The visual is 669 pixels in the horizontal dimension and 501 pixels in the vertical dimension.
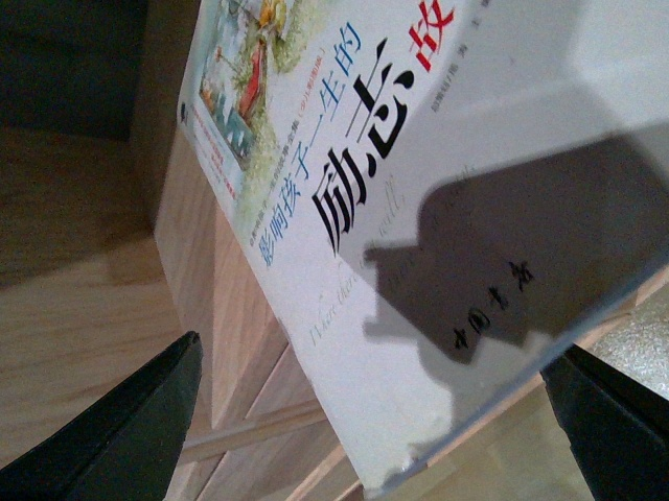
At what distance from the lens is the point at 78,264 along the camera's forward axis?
275 mm

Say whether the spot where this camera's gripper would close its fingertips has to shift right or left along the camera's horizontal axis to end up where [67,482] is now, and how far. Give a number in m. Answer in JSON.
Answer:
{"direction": "left", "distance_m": 0.045}

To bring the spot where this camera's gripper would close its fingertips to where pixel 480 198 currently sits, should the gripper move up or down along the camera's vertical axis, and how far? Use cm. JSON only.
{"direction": "up", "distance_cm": 3.3}

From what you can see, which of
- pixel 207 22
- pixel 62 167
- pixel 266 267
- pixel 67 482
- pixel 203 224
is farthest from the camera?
pixel 62 167

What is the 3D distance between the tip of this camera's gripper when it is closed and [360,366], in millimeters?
15

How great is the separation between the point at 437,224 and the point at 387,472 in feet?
0.211

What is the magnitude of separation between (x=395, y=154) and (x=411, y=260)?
2.5cm

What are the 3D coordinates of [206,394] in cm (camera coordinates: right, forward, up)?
(-7.3, 23.7, -7.9)

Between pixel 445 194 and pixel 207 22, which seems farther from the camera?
pixel 207 22

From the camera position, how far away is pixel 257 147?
155 millimetres

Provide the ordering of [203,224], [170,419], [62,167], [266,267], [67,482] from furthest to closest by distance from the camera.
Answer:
[62,167], [203,224], [266,267], [170,419], [67,482]

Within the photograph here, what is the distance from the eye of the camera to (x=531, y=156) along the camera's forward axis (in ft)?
0.232

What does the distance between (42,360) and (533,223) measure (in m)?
0.249

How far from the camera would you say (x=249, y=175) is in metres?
0.161

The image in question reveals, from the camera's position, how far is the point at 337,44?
114mm

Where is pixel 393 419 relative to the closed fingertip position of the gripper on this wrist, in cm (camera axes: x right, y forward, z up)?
(0.7, 0.2, -1.8)

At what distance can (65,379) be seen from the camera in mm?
218

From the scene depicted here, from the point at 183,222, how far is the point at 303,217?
16.1 centimetres

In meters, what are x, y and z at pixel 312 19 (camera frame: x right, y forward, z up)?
(-0.007, 0.123, 0.070)

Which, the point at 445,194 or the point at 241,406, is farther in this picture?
the point at 241,406

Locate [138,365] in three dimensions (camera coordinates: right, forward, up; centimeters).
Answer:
(-11.4, 24.1, -6.4)

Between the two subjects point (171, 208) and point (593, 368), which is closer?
point (593, 368)

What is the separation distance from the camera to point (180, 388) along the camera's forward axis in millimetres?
87

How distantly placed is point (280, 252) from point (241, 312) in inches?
2.48

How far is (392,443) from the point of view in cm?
10.3

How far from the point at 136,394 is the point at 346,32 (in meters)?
0.100

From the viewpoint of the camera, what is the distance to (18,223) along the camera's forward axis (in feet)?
0.912
